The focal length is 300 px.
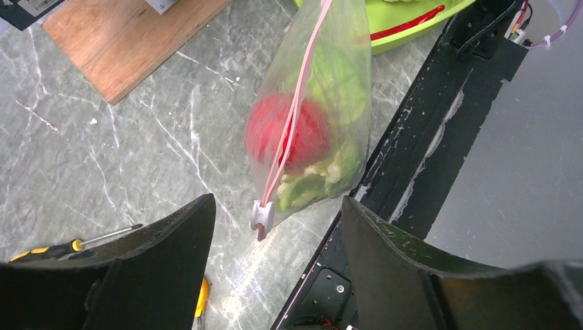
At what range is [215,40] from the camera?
0.521 meters

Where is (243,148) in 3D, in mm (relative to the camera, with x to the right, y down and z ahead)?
(-76, -29, 478)

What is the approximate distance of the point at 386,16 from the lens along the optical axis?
1.616 ft

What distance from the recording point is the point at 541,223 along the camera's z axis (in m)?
0.421

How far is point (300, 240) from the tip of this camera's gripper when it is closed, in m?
0.309

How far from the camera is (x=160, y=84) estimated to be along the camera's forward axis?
0.512 meters

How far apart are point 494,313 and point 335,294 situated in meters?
0.408

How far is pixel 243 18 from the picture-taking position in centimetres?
52.6

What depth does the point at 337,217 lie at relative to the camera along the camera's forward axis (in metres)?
0.448

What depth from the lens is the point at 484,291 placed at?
45mm

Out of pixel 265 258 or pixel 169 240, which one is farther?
pixel 265 258

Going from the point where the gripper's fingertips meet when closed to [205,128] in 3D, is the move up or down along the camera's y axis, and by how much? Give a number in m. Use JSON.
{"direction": "up", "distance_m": 0.080}

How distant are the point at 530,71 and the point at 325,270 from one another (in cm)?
44.7

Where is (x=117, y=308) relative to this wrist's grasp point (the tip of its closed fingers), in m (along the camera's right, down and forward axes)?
(-0.033, 0.014, -0.083)

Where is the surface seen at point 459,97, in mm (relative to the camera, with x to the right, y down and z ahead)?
(266, -110, 464)

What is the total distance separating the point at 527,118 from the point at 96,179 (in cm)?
69.2

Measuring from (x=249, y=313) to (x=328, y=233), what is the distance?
164mm

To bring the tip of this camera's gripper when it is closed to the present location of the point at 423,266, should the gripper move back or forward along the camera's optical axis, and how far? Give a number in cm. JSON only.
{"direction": "back", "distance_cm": 8.3}

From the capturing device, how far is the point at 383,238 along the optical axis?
0.090 meters

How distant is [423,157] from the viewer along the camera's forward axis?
0.451 meters

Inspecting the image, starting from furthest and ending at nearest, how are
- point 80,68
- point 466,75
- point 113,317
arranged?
1. point 80,68
2. point 466,75
3. point 113,317

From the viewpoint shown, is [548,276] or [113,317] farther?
[113,317]

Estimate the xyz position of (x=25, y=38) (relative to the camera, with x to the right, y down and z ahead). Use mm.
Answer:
(-495, -239, 549)

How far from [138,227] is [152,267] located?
43.3cm

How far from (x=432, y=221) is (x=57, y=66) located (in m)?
0.691

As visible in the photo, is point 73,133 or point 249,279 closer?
point 249,279

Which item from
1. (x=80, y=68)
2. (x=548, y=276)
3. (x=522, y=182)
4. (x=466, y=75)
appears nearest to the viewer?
(x=548, y=276)
